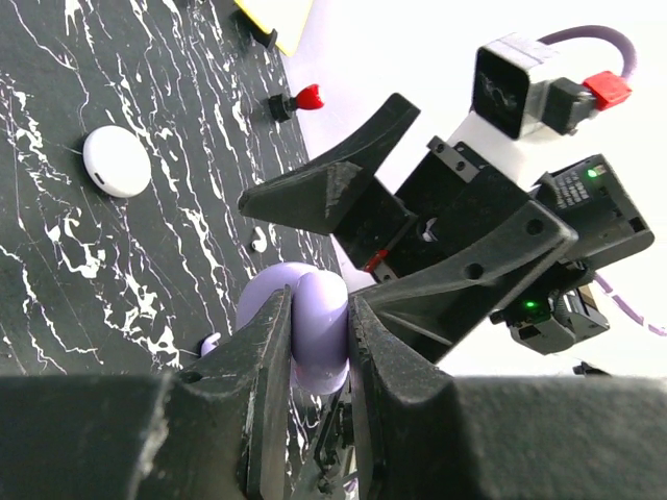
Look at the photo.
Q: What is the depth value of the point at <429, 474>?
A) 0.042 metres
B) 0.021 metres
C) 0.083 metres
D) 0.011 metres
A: A
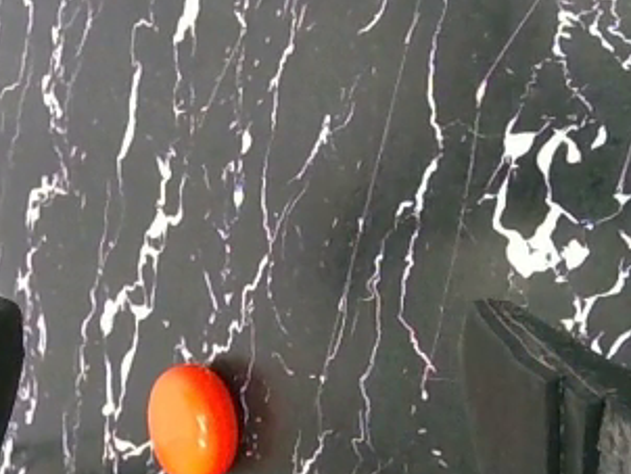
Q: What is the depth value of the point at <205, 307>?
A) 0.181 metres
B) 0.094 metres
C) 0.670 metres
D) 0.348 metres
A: D
